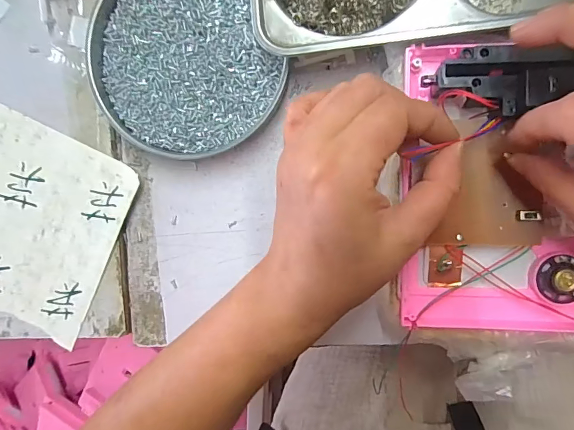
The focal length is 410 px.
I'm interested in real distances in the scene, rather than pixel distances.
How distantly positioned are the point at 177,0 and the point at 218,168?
0.12 metres

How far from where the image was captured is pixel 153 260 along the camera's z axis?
0.32 metres

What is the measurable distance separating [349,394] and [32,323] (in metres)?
0.27

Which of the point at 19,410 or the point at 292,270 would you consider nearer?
the point at 292,270

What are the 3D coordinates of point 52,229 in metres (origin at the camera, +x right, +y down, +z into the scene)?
(-0.174, 0.011, 0.320)

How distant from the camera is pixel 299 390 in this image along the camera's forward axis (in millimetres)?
408

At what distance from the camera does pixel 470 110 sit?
0.771 feet

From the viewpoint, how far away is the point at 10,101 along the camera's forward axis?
0.33 metres

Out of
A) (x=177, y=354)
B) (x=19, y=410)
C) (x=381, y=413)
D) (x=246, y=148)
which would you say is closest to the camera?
(x=177, y=354)

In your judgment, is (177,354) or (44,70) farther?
(44,70)

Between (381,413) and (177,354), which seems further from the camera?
(381,413)

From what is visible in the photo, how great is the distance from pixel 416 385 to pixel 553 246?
0.20 metres

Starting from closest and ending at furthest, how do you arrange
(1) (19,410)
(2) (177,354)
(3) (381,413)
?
(2) (177,354), (3) (381,413), (1) (19,410)

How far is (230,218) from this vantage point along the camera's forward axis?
30.0 centimetres

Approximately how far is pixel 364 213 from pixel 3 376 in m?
0.93

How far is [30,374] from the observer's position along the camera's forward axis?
79.9 cm

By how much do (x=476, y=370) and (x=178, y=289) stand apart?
214 millimetres

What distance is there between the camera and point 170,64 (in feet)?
0.95

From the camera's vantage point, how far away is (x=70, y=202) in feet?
1.03

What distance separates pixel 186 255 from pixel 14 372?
76.0cm

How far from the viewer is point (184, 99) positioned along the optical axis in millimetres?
290

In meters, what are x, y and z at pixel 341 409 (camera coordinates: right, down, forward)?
(0.051, 0.179, 0.368)

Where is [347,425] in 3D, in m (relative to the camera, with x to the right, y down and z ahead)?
(0.056, 0.192, 0.363)
